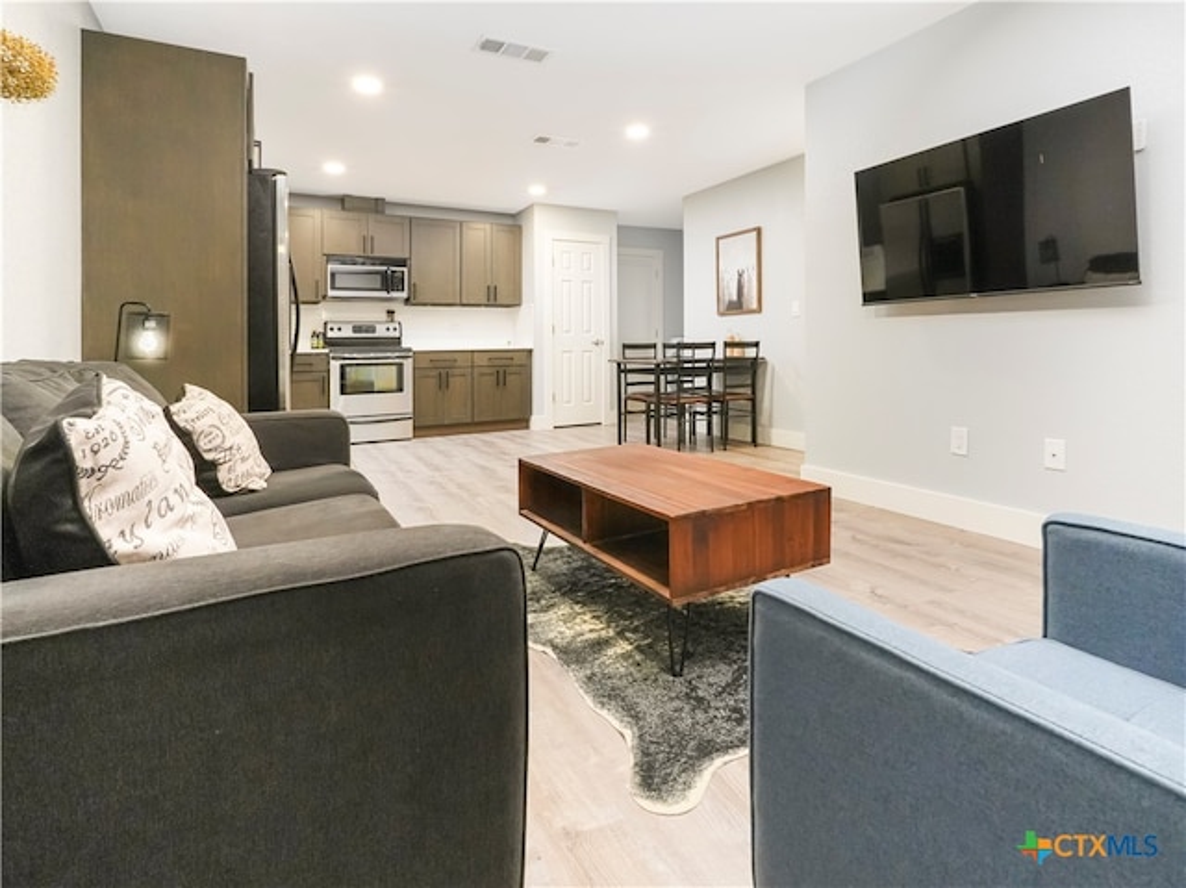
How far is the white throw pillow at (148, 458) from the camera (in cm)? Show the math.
Opposite edges: (99, 375), (198, 556)
Actual size ≈ 28.0 cm
Apparent size = sqrt((198 - 99)^2 + (556 - 375)^2) = 206 px
Focal length ≈ 680 px
Distance = focal length * actual size / apparent size = 680 * 28.0 / 206 = 92.4 cm
